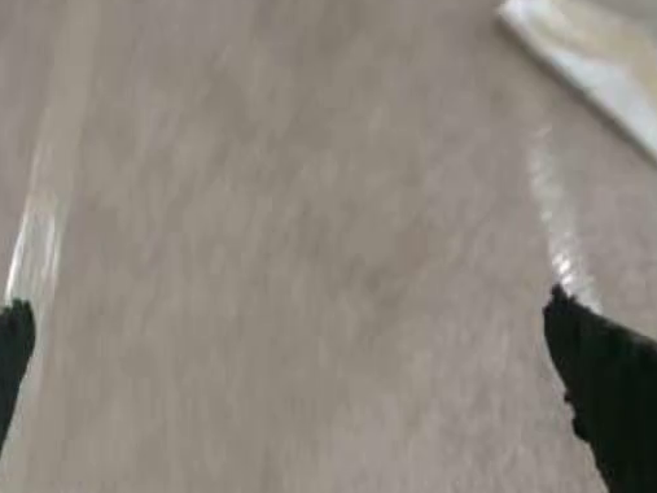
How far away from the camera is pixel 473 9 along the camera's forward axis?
2.964 ft

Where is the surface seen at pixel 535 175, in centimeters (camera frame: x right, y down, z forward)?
(23.5, -5.9, 77.8)

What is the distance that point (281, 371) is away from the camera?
0.561m

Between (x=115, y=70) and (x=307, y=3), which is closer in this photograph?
(x=115, y=70)

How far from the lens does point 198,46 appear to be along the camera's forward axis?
73.2 centimetres

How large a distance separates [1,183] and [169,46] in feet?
0.759

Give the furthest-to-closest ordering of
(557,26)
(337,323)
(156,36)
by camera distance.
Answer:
(557,26) > (156,36) > (337,323)

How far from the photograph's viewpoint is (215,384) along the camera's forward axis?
53.7cm

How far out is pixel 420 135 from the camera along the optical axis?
759mm

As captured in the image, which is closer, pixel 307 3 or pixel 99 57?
pixel 99 57

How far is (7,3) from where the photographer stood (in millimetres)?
684

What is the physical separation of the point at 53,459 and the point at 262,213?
27.4cm

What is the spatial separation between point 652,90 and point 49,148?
71.5 cm

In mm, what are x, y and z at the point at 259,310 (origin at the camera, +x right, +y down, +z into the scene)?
(-65, 45, 586)

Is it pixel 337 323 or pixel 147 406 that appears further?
pixel 337 323

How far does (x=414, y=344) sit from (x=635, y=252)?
0.304 metres

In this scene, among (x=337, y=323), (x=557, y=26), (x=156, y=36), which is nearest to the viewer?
(x=337, y=323)

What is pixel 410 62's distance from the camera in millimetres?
816

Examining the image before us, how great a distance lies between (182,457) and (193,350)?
0.078 metres

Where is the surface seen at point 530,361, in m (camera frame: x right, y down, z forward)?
(0.195, 0.086, 0.644)

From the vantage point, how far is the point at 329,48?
79.0cm

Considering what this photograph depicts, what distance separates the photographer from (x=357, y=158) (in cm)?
71.4

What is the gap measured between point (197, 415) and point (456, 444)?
0.767 feet
